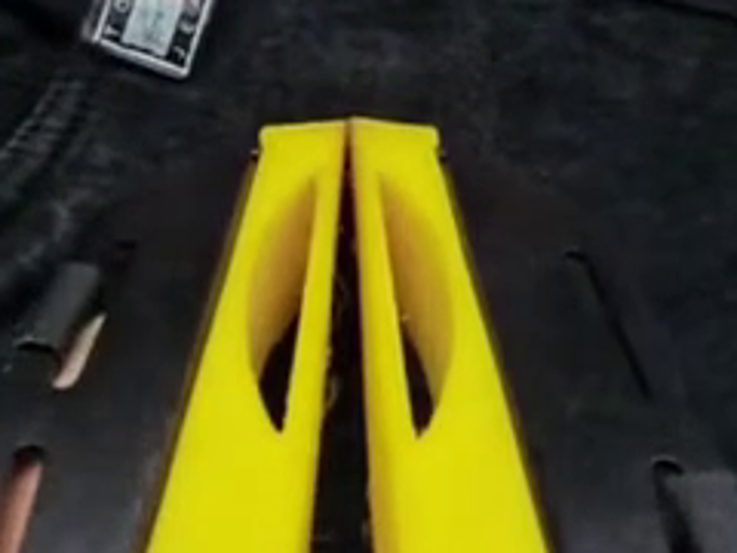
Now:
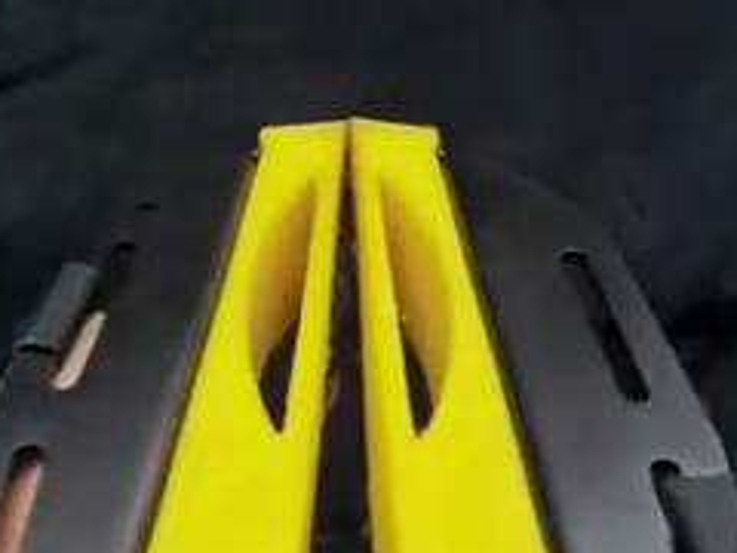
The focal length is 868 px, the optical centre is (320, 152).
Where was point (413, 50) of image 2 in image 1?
out of view
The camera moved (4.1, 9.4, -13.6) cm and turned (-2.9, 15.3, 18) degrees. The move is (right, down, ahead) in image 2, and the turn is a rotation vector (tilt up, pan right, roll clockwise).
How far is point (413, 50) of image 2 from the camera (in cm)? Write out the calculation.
In image 1: out of view, so can't triangulate
Depth by eye ~ 38.0 cm
